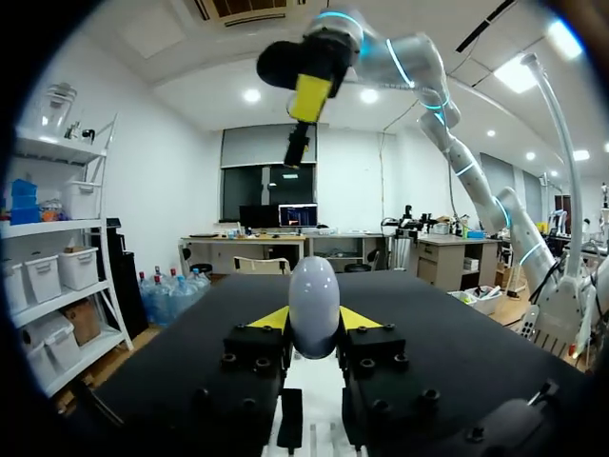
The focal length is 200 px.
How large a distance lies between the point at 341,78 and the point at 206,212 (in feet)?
10.73

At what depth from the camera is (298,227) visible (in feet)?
9.04

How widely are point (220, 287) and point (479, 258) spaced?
2.35 m

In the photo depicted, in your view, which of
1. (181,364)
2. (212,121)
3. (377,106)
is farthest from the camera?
(212,121)

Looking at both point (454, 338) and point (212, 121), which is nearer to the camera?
point (454, 338)

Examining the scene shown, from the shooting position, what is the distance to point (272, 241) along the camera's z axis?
87.48 inches

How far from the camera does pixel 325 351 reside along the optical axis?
0.09m

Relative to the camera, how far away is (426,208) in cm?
276.7

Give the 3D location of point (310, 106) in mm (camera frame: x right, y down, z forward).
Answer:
(-2, -96, 131)

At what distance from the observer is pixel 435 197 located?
9.064 feet

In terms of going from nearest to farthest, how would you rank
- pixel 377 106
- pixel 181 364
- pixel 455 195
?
1. pixel 181 364
2. pixel 377 106
3. pixel 455 195

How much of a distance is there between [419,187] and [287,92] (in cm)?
232.2

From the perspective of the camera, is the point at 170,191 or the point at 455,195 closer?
the point at 170,191

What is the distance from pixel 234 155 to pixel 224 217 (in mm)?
1028

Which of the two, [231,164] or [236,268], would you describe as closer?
[236,268]

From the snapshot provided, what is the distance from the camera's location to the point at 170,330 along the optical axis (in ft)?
0.92

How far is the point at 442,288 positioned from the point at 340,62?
2.02m

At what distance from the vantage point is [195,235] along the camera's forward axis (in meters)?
2.35

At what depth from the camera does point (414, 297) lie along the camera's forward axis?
45.9cm

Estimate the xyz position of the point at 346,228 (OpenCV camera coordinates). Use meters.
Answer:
(0.488, -0.067, 2.953)

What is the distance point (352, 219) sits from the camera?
295.3 cm

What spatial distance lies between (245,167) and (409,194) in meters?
2.59

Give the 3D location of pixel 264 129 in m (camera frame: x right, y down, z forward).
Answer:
(-0.812, -1.686, 2.888)
